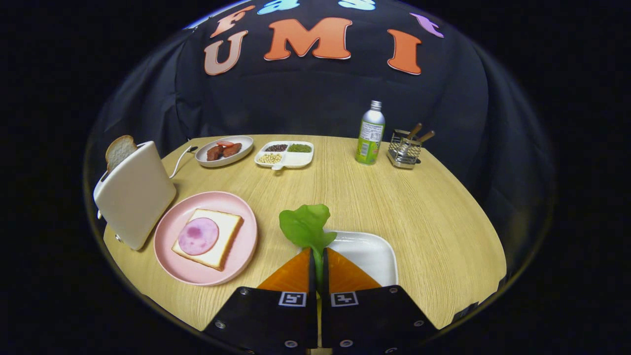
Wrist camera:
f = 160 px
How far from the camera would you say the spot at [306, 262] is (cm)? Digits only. 11.6
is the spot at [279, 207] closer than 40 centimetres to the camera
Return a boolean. true
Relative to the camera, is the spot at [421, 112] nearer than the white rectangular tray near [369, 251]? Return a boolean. false
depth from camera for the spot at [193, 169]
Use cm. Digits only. 39.6
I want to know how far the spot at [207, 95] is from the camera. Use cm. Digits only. 63.9
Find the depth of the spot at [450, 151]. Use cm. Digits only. 62.9
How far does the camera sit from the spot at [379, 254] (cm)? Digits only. 20.5
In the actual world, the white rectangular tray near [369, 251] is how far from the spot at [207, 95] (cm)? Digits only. 111.7
